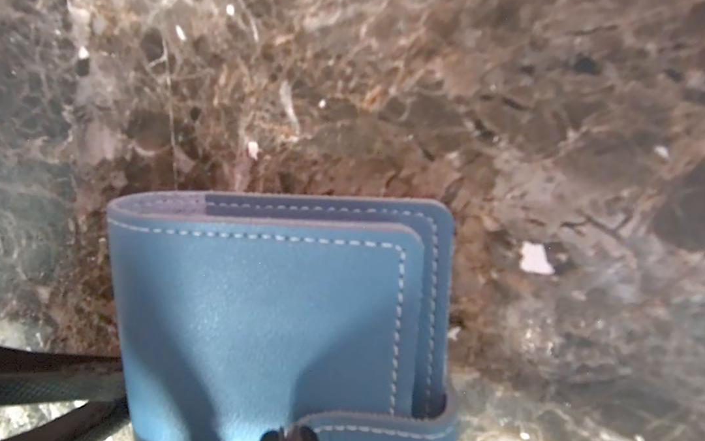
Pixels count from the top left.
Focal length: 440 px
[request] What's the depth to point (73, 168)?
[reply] 4.3 in
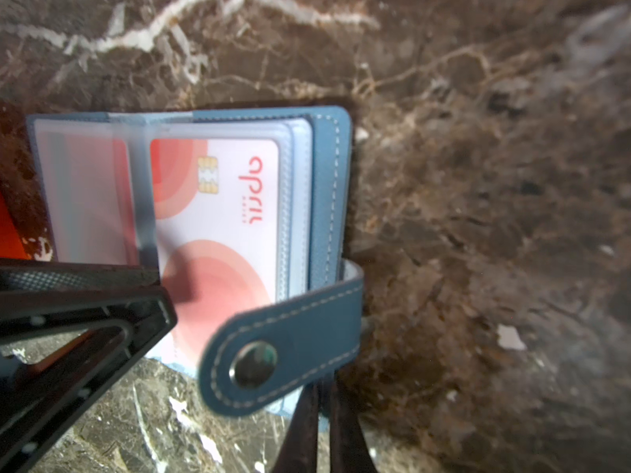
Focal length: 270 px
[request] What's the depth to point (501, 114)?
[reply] 2.6 in
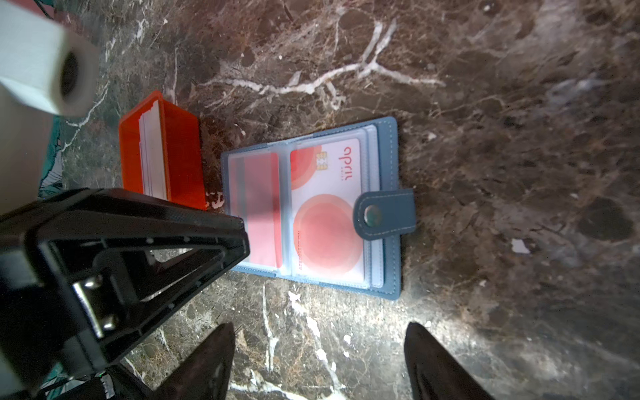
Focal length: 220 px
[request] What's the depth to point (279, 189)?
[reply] 6.9 in
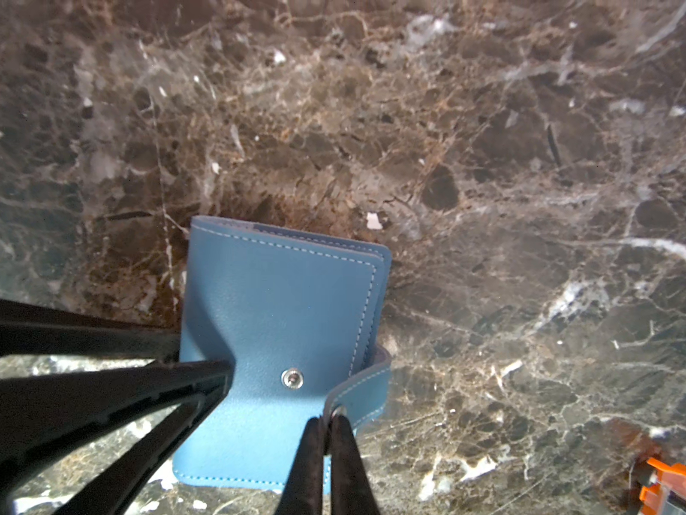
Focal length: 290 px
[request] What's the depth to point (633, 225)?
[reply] 5.4 in
